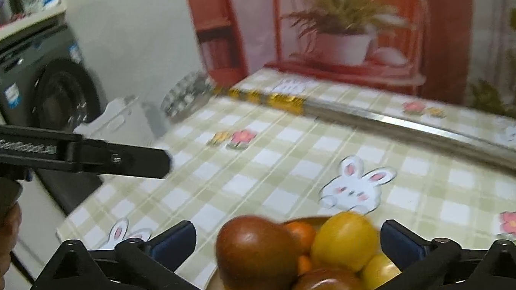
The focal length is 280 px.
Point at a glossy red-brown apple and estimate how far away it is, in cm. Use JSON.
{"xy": [254, 257], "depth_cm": 18.2}
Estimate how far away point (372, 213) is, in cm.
30.1
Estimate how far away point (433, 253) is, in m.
0.080
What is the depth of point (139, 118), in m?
1.151
